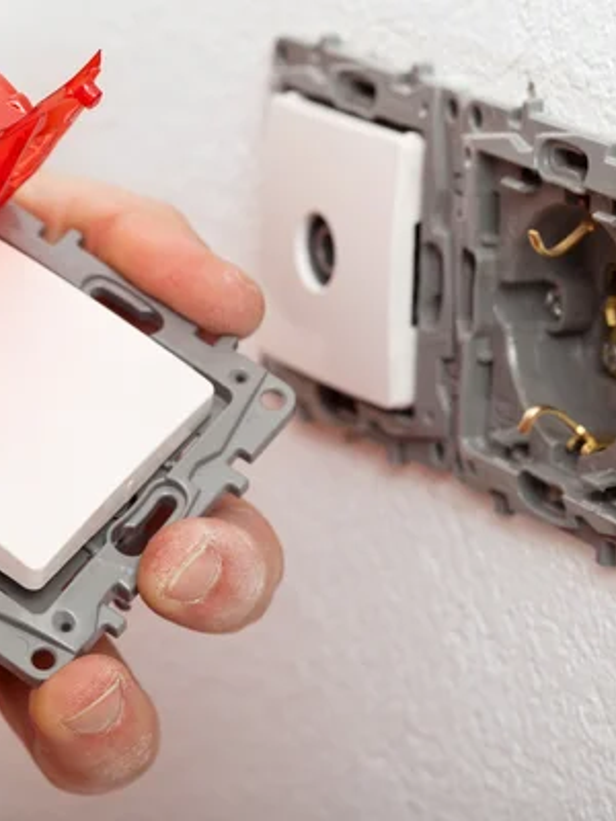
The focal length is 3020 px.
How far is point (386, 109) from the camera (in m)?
0.549
